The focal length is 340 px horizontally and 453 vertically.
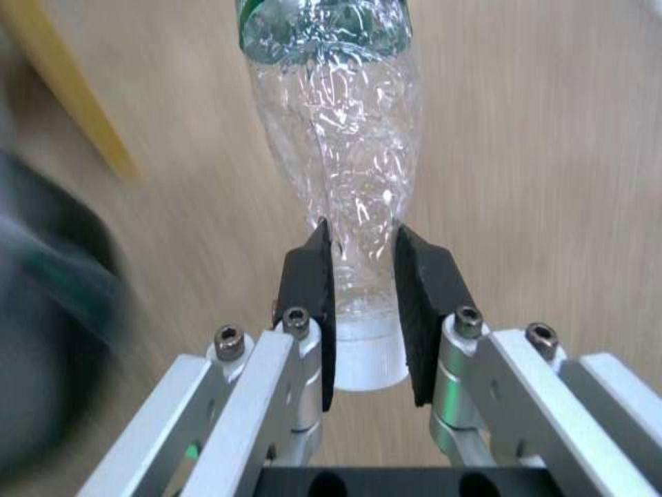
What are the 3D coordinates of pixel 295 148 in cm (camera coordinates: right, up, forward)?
(-1.4, 3.0, 13.5)

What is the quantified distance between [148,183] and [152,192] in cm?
1.4

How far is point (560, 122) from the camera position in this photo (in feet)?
1.448

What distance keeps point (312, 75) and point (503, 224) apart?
1.075 ft

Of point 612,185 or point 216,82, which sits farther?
point 216,82

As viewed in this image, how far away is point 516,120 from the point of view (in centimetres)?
44.8

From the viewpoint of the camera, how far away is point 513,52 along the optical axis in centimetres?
50.3

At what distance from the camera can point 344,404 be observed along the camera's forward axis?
31.6cm

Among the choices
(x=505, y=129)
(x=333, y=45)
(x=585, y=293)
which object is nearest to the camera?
(x=333, y=45)

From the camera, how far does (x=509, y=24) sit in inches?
20.86

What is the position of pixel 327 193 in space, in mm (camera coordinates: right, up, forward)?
(-1, 16, 133)

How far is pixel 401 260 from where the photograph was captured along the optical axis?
12.3cm

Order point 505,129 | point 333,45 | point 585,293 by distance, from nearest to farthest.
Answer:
1. point 333,45
2. point 585,293
3. point 505,129

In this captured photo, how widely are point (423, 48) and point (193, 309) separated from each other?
43.5 cm

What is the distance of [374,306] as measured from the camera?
0.445ft

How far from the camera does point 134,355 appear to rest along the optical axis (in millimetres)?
348

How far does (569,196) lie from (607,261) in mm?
69

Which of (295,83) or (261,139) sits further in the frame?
(261,139)

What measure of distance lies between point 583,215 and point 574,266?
0.188ft

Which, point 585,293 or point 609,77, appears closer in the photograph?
point 585,293

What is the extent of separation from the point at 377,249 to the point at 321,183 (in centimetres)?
3.0

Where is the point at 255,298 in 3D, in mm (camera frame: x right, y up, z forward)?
(-83, -42, 366)

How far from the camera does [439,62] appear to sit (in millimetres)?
504
